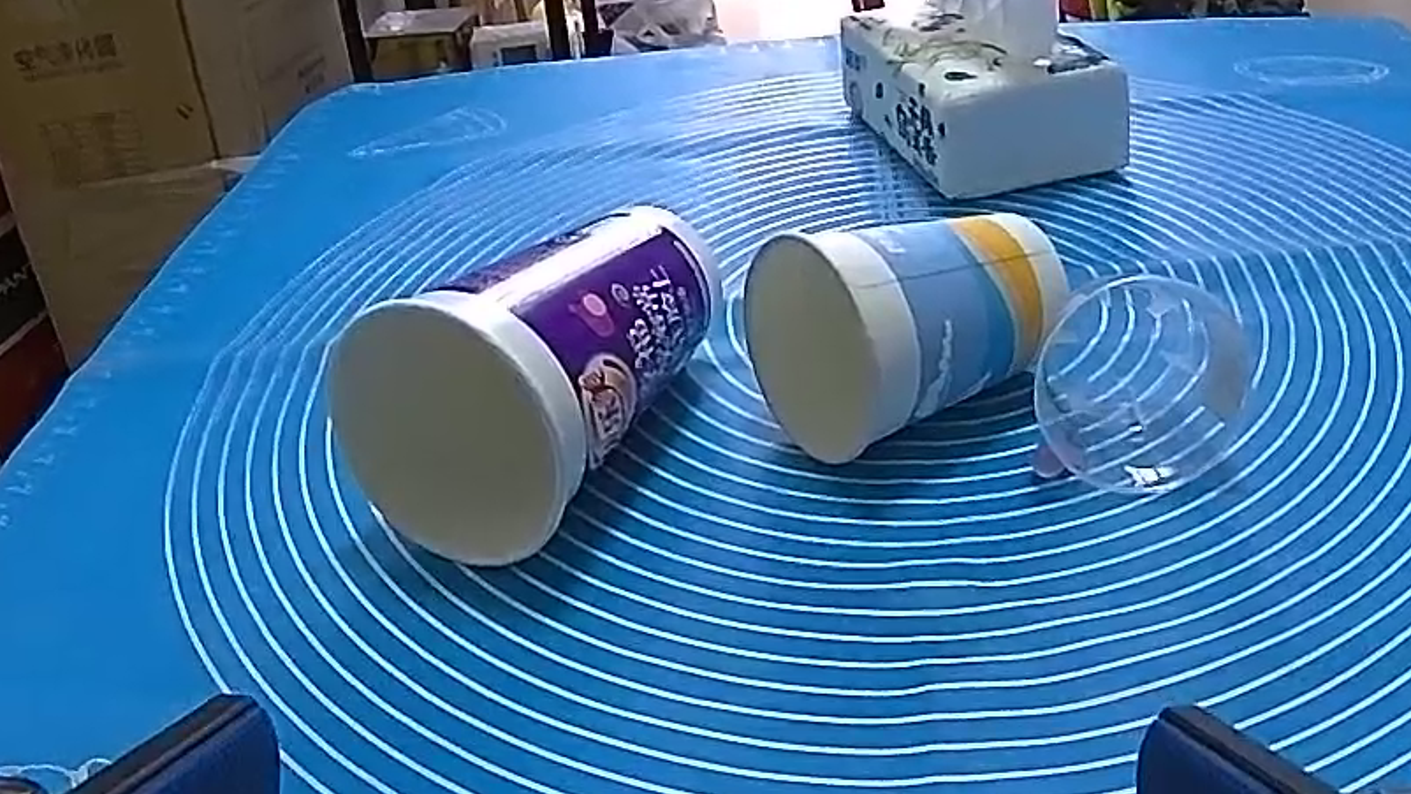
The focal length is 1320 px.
- With the photo rotated by one half turn, is the purple cup at pixel 523,386 to the left or right of the blue-and-yellow cup at pixel 901,333?
- Right.
- If a person has spotted the purple cup at pixel 523,386, is looking rightward in the picture the right advice for finding the blue-and-yellow cup at pixel 901,333?
- Yes.
- What sign is the tissue box at pixel 980,95's horizontal offset from centre if rightward counts as positive, negative or positive?
- Positive.
